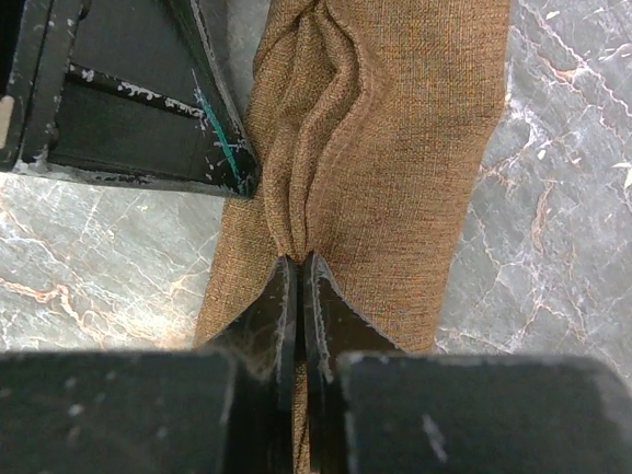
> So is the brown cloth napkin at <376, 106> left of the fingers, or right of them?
Right
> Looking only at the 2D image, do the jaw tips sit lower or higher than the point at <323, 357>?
Higher
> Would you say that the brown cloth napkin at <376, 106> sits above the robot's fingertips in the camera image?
Yes
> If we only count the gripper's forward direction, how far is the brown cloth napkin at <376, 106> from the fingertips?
About 4.0 centimeters
